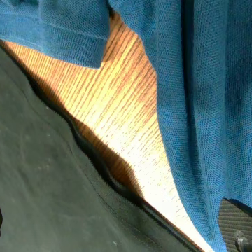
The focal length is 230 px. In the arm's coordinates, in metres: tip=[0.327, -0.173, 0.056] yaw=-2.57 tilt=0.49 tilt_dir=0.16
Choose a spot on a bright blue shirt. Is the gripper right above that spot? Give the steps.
Bright blue shirt: at (243, 84)
Going straight down, the gripper lands at: (159, 155)
Gap right in the image ≈ 0.045 m
Gap up in the image ≈ 0.050 m
Image right, in the arm's axes = (cos(yaw), sin(yaw)) = (cos(-2.57), sin(-2.57)) = (-0.841, -0.541)
Image up, in the arm's axes = (-sin(yaw), cos(yaw)) = (0.541, -0.841)
Move = gap right × image right + gap up × image up = 0.045 × (-0.841, -0.541) + 0.050 × (0.541, -0.841) = (-0.011, -0.066) m
New position = tip + move = (0.327, -0.173) + (-0.011, -0.066) = (0.316, -0.239) m
Distance to move = √((-0.011)² + (-0.066)²) = 0.067 m
Lined up (within 0.02 m)? 0.067 ≥ 0.02, so no
